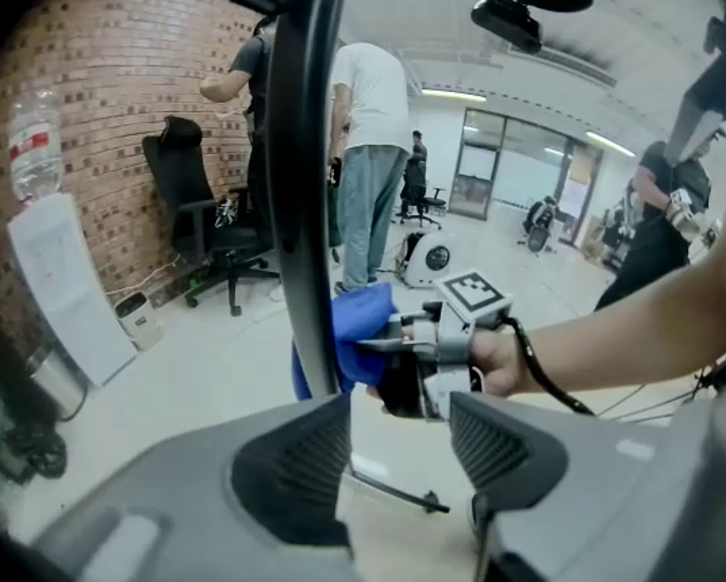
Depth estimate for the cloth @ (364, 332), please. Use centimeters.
Depth: 17.9 centimeters.
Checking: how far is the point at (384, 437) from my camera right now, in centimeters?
Looks like 56.6 centimeters.
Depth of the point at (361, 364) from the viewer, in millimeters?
It's about 181 millimeters away.
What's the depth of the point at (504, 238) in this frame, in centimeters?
About 298.7 centimeters from the camera.
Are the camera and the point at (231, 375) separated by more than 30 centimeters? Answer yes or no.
Yes.
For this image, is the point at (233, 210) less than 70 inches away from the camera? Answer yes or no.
Yes.
